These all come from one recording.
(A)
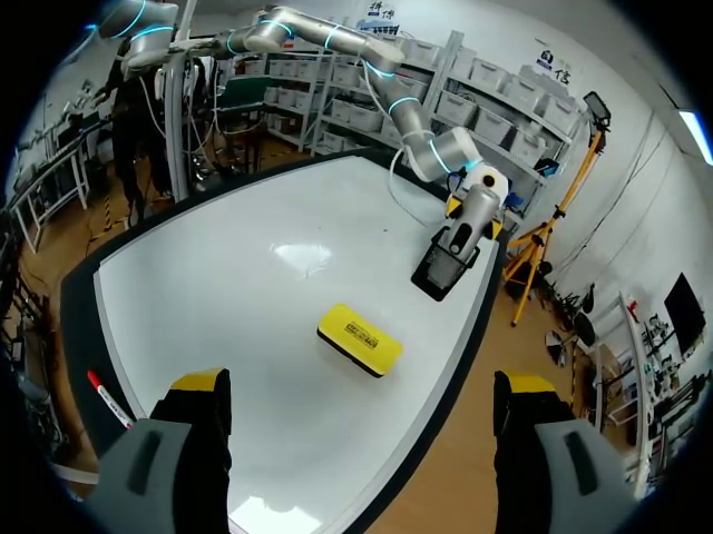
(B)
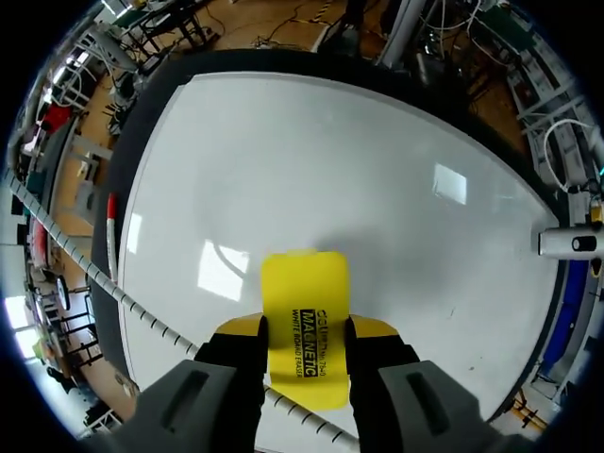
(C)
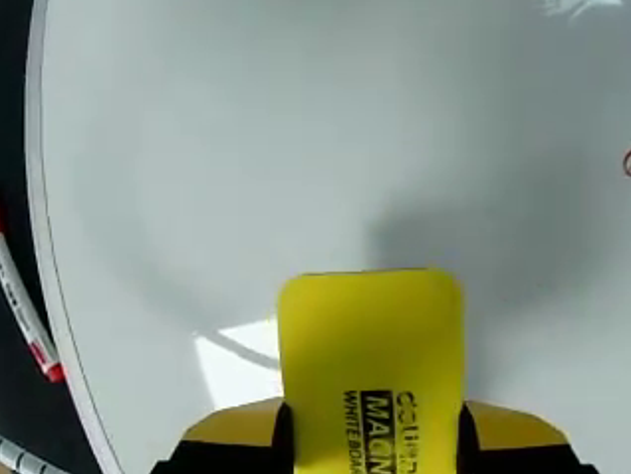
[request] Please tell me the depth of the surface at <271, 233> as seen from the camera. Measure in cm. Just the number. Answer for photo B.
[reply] 18.9
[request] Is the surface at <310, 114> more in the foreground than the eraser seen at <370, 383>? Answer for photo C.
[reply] no
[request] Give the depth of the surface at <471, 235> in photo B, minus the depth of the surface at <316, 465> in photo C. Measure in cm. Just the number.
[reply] 7.5
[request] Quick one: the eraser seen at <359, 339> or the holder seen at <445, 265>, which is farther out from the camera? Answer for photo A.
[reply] holder
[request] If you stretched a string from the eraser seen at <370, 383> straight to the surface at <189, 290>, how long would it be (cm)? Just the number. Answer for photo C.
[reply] 12.3
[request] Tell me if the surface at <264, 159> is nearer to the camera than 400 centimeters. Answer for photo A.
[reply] yes
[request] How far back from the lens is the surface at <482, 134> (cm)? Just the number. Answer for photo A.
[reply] 142.2
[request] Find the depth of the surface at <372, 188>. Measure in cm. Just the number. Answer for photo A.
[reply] 63.4
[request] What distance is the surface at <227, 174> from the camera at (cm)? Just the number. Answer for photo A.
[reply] 118.7
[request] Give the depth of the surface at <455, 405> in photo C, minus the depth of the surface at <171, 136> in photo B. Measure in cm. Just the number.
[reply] -9.6
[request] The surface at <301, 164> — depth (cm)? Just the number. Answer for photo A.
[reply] 64.5
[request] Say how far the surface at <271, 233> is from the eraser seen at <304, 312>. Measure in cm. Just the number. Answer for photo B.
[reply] 10.2
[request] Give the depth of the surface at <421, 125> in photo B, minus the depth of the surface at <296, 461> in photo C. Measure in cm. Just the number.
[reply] 8.1
